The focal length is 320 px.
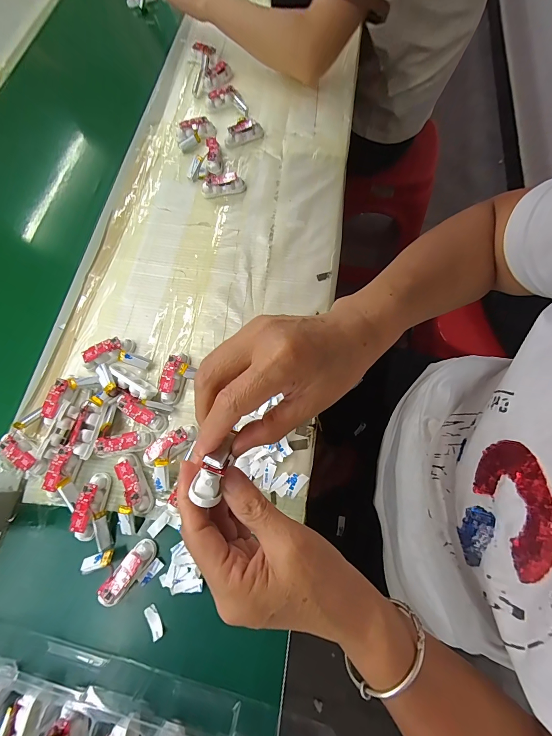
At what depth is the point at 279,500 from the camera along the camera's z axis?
12.53 inches

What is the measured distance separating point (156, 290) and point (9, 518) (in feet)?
0.973

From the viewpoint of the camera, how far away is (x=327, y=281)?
40.0 cm

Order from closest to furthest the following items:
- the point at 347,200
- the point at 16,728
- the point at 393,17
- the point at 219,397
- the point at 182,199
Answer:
1. the point at 219,397
2. the point at 16,728
3. the point at 182,199
4. the point at 393,17
5. the point at 347,200

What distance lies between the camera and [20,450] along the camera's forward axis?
33.3 cm

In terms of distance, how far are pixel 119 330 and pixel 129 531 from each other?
0.756 ft

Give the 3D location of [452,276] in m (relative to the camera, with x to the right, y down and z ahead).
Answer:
(0.158, -0.082, 0.285)

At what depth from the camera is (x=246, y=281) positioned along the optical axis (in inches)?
16.09

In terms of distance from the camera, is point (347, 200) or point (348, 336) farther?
point (347, 200)

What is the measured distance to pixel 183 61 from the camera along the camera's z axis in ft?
1.894

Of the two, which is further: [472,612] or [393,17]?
[393,17]

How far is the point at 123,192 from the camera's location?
470 millimetres

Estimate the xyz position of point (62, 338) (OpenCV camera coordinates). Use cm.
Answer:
(-26.5, -3.6, 39.7)

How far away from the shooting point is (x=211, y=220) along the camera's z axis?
0.449 metres

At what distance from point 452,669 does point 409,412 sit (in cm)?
26.0

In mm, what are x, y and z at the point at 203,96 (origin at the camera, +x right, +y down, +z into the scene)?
(-119, -445, 522)

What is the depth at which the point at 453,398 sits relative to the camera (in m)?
0.377

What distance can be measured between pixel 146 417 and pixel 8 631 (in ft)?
0.746

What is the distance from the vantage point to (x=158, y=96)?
528 millimetres

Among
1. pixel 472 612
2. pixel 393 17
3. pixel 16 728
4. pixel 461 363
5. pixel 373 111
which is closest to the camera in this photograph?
pixel 16 728

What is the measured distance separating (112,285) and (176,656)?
0.408m

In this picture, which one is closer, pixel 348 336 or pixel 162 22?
pixel 348 336

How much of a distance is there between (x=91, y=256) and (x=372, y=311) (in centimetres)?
39.8
